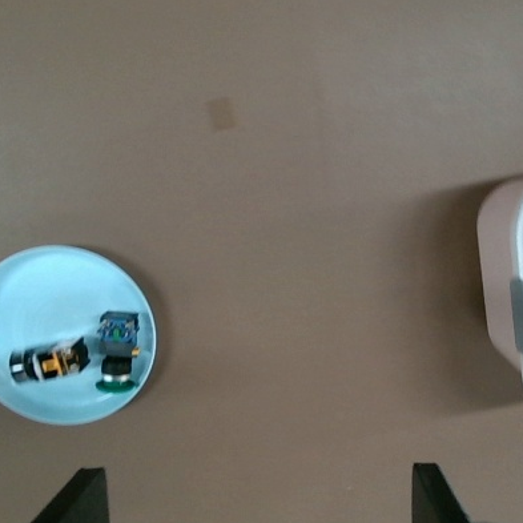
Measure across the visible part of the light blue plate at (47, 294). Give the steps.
Actual size ≈ 18.3 cm
Edges: (60, 246), (60, 423)
Size in pixels = 423 − 246 = 177 px
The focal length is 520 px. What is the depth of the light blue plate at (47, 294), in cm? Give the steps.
Distance from the camera = focal length × actual size / size in pixels = 520 × 18.3 / 177 = 53.8 cm
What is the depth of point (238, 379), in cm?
55.5
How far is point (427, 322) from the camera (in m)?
0.56
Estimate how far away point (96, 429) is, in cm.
55.3
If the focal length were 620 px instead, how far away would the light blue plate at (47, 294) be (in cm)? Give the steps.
Distance from the camera = focal length × actual size / size in pixels = 620 × 18.3 / 177 = 64.1 cm
